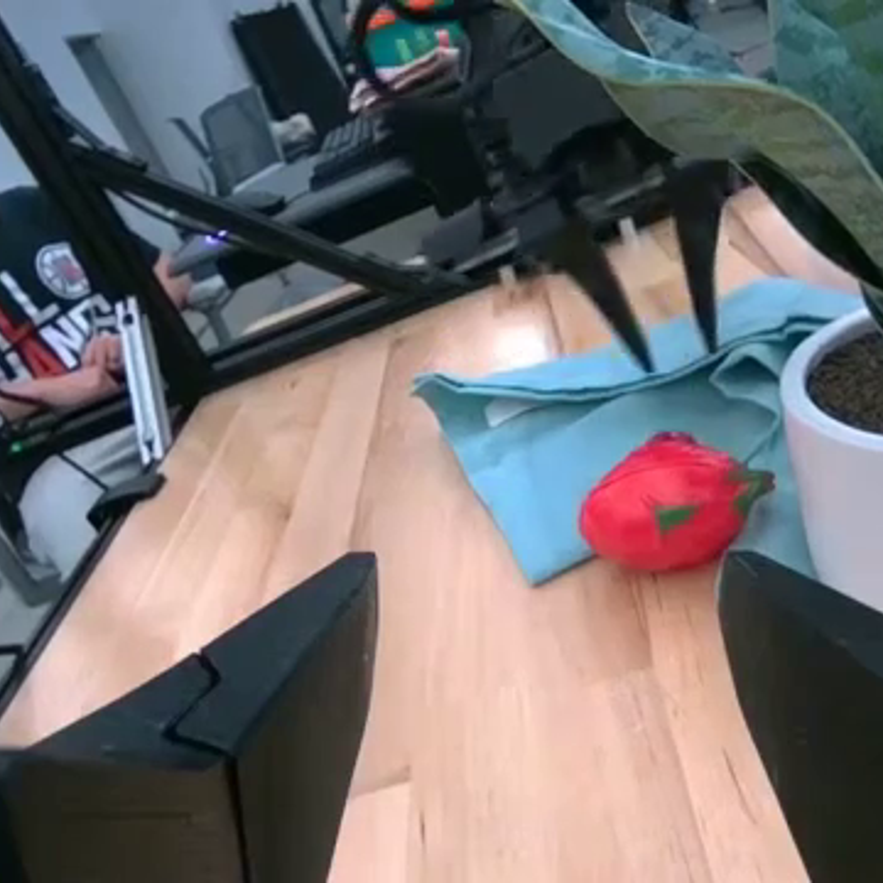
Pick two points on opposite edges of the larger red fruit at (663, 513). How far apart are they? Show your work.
True size ~ 5.4 cm
Edge pixels: (626, 565), (709, 450)
Size in the image = sqrt((709 - 626)**2 + (565 - 450)**2) = 142 px
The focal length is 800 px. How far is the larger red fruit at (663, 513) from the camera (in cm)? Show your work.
Depth = focal length * true size / size in the image = 800 * 5.4 / 142 = 30.4 cm
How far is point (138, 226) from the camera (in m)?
0.68
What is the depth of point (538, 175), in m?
0.34
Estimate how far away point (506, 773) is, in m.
0.27
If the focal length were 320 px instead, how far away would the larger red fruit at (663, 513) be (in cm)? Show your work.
Depth = focal length * true size / size in the image = 320 * 5.4 / 142 = 12.2 cm
